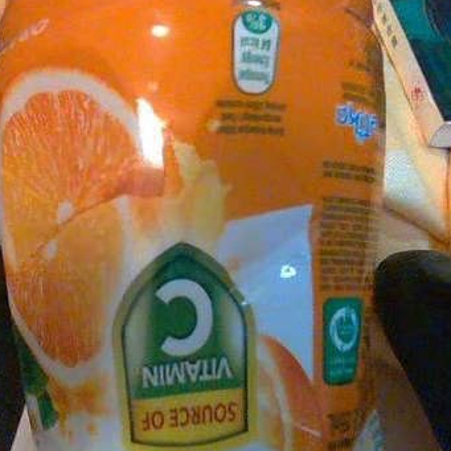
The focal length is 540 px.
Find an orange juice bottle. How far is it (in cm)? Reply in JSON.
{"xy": [189, 205], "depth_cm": 6.3}
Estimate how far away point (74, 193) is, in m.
0.067
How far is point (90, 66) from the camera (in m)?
0.066
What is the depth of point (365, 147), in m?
0.074
